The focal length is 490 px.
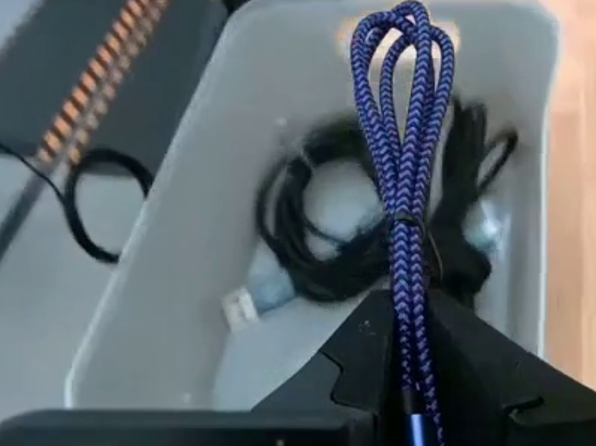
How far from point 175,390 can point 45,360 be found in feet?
3.935

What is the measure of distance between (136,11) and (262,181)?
1.887 meters

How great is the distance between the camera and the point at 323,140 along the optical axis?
238 mm

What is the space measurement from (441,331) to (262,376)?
143 mm

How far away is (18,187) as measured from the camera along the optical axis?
1.581m

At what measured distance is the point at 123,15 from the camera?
1879mm

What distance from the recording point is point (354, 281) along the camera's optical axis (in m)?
0.214

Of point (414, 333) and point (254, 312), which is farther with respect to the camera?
point (254, 312)

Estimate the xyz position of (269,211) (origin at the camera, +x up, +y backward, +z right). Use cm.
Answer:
(0.6, -23.6, -1.3)

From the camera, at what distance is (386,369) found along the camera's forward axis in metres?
0.070

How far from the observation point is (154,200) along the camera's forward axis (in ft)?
0.562

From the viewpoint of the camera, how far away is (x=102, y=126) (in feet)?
5.255

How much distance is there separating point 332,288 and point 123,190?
1.314 meters

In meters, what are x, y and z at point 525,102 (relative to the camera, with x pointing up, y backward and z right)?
(0.051, -0.193, 0.095)

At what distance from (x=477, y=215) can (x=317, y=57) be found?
106 mm

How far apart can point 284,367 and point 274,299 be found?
0.032 meters

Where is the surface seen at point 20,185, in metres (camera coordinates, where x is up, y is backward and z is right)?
(0.111, -1.583, -0.832)

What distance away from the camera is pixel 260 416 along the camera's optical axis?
0.035m

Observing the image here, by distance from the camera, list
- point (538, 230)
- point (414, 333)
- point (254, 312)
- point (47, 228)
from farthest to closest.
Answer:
point (47, 228), point (254, 312), point (538, 230), point (414, 333)

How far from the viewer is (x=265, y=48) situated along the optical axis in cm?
22.0

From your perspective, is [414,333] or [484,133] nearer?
[414,333]

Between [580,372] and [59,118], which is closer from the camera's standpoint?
[580,372]

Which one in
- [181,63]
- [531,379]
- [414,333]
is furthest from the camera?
[181,63]
